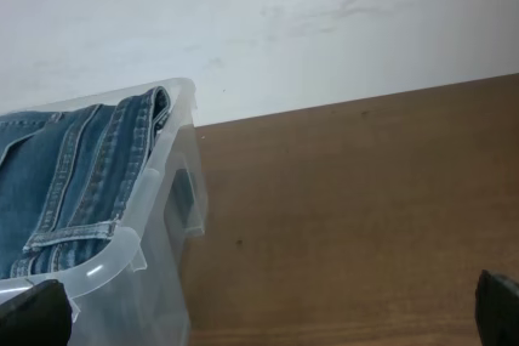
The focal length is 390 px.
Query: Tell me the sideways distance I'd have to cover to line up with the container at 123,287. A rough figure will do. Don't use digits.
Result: Left sixty-nine millimetres
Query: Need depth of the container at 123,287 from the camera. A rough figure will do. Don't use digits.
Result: Two hundred one millimetres
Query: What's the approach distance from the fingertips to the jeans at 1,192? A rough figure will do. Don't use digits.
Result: One hundred sixty-four millimetres
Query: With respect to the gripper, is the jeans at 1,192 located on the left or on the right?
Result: Left
